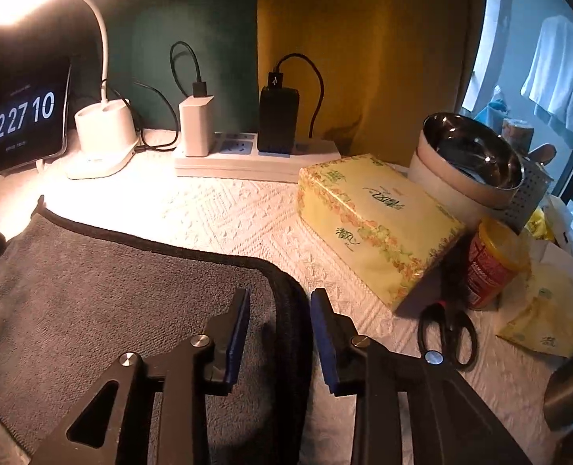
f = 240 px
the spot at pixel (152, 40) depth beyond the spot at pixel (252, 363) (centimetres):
8.5
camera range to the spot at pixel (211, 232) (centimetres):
19.7
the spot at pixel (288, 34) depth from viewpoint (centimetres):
21.6
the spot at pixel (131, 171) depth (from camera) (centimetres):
24.7
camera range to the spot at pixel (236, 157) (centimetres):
24.3
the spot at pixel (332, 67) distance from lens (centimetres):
23.0
